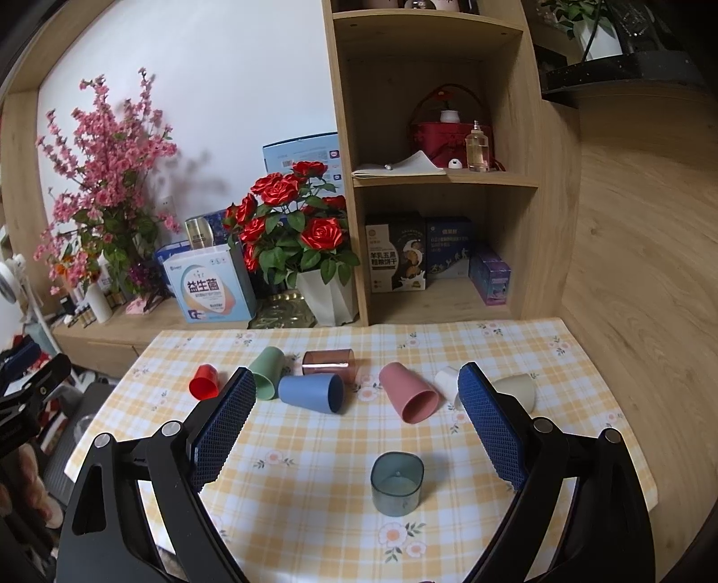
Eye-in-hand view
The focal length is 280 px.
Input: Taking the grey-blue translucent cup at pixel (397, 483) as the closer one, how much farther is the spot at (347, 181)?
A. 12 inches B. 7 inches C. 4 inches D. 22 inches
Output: B. 7 inches
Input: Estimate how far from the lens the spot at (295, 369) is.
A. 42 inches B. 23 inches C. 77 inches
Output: B. 23 inches
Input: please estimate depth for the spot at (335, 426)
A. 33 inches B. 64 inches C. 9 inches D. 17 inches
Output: D. 17 inches
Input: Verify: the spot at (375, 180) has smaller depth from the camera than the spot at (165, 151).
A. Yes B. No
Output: A. Yes
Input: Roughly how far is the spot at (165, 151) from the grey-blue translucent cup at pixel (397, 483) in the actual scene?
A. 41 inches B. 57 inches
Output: A. 41 inches
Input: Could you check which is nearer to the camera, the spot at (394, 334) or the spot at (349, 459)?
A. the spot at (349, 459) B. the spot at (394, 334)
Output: A. the spot at (349, 459)
